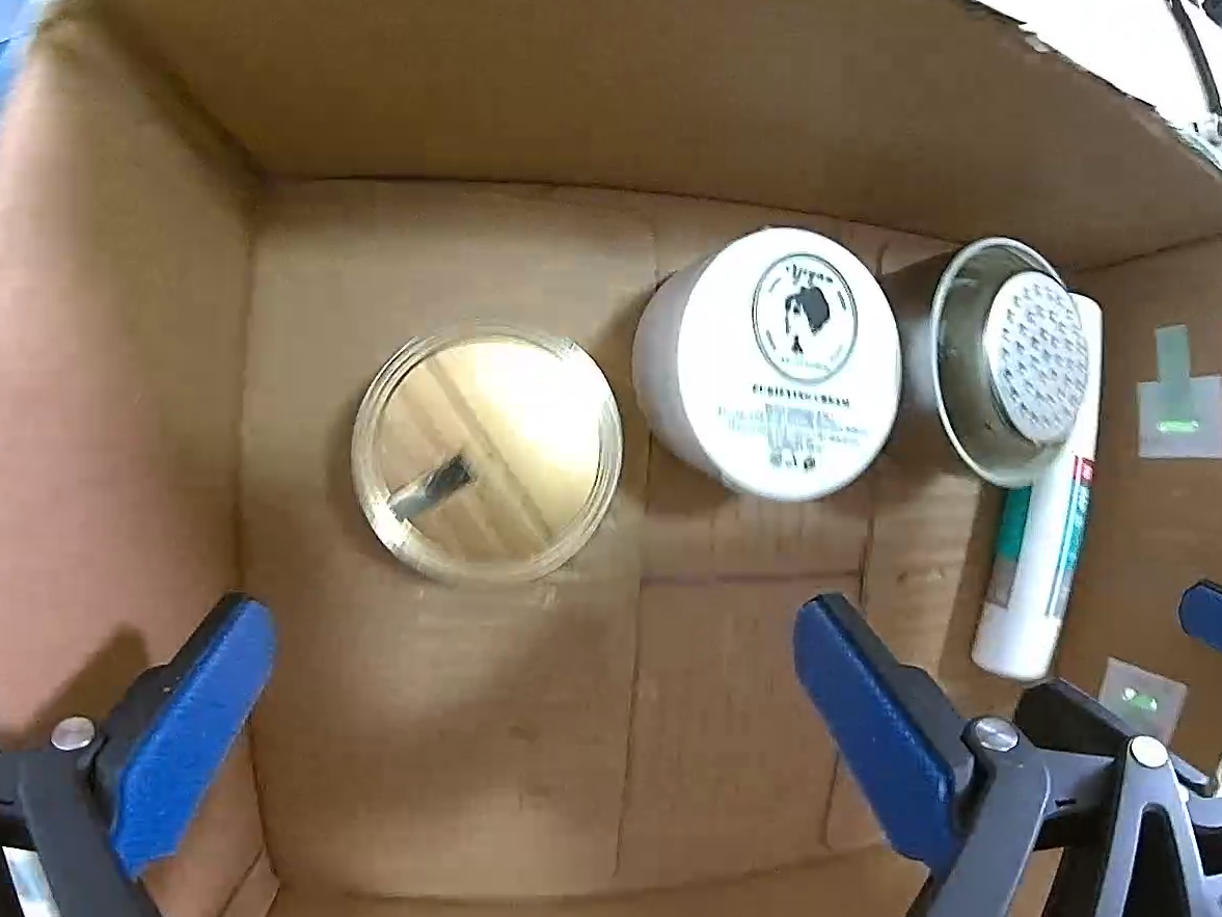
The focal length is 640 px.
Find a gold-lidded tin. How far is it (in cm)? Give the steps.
Position in the image: (487, 438)
Endpoints: (351, 454), (621, 454)
Size in pixels = 621 - 351 = 270 px
True size: about 6.9 cm
Depth = focal length * true size / size in pixels = 640 * 6.9 / 270 = 16.4 cm
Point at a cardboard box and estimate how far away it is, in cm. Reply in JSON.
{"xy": [568, 813], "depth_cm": 18.7}
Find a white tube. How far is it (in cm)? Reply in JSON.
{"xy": [1041, 528], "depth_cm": 17.4}
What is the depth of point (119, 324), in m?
0.121
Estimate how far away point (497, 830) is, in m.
0.185
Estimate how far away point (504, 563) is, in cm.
16.3
